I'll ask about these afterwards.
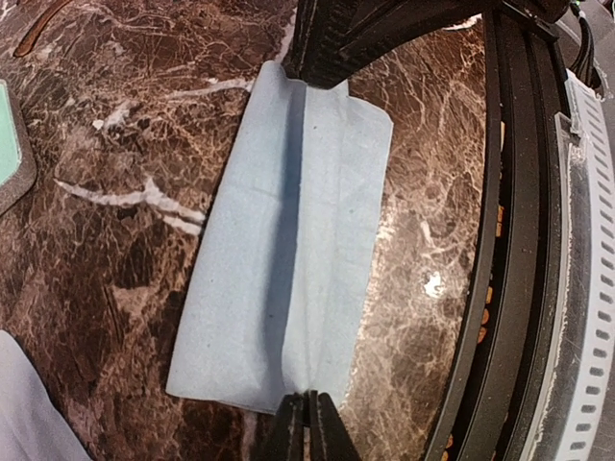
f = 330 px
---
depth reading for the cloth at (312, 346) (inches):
4.3
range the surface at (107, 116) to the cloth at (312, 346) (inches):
5.0
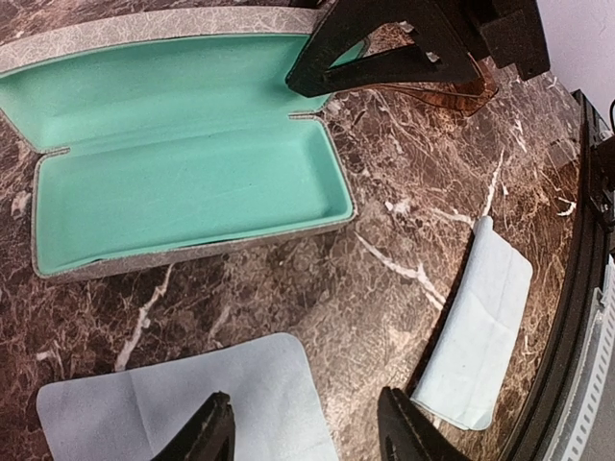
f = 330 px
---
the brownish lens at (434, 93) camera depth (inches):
9.5
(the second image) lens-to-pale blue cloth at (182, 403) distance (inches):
5.2
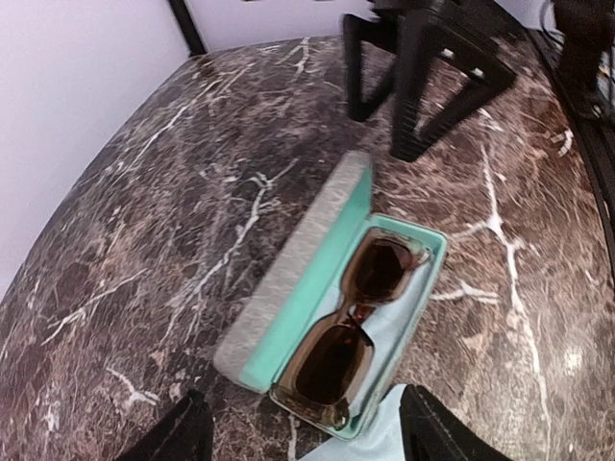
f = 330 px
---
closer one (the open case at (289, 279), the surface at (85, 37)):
open case at (289, 279)
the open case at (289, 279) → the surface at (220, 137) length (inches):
11.9
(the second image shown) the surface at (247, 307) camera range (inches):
6.1
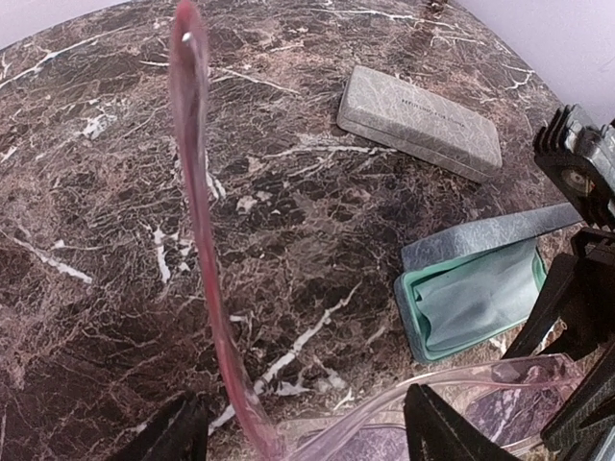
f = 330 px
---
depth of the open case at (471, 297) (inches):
8.8
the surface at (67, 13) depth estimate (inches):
12.2
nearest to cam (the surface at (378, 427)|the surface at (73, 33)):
surface at (378, 427)
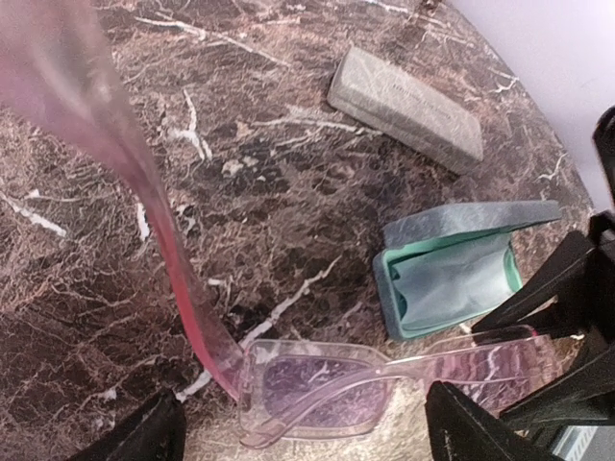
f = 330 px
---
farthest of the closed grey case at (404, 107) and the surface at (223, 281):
closed grey case at (404, 107)
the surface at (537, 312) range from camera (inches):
5.8
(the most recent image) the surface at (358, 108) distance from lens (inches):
10.7
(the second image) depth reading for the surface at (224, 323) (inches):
5.9
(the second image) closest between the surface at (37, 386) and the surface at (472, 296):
surface at (37, 386)
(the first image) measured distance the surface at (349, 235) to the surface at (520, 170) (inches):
4.2
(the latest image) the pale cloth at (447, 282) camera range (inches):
9.5
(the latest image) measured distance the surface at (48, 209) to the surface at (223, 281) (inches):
5.1
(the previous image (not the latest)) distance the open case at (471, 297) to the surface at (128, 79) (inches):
14.3
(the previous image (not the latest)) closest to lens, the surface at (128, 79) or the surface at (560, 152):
surface at (560, 152)
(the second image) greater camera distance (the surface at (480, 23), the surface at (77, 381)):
surface at (77, 381)
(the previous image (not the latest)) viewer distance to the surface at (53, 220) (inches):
7.9
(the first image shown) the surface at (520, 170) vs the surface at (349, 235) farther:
surface at (520, 170)
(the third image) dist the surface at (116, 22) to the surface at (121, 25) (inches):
0.5
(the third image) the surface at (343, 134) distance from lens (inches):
13.9
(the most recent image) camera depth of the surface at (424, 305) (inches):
8.9
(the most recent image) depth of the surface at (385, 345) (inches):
8.5
